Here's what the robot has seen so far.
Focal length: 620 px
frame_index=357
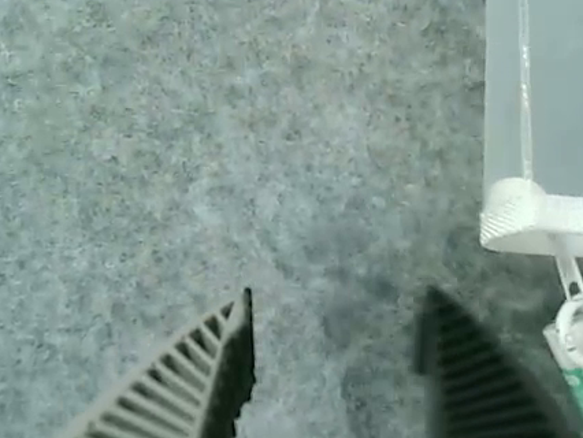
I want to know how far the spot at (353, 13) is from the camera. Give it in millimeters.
207 mm.
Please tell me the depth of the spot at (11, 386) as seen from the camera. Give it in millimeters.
181 mm.
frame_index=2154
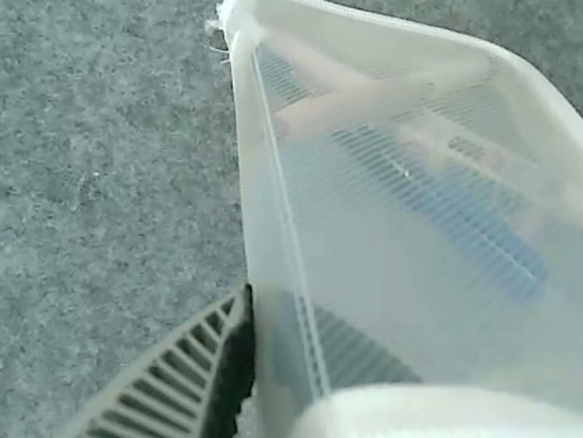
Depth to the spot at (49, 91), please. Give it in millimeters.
237 mm.
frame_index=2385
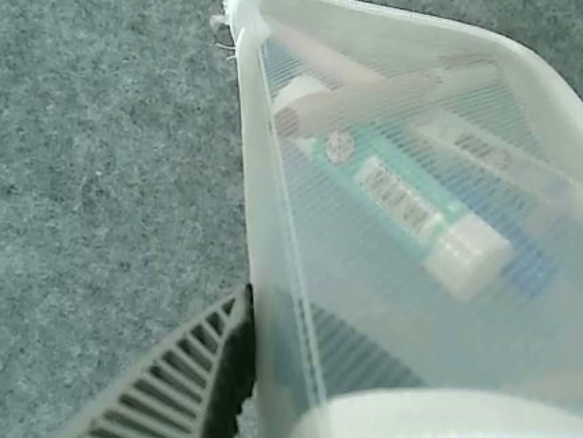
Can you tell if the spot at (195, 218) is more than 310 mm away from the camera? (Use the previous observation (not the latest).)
Nope.
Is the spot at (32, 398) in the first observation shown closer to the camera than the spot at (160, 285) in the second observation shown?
Yep.
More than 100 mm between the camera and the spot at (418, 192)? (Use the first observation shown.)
Yep.
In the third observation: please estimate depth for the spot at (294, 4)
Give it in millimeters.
237 mm.
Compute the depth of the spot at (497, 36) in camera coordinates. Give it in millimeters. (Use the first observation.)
206 mm.
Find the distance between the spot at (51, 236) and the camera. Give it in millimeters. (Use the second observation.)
237 mm.
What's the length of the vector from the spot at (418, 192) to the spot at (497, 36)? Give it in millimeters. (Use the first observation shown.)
61 mm.
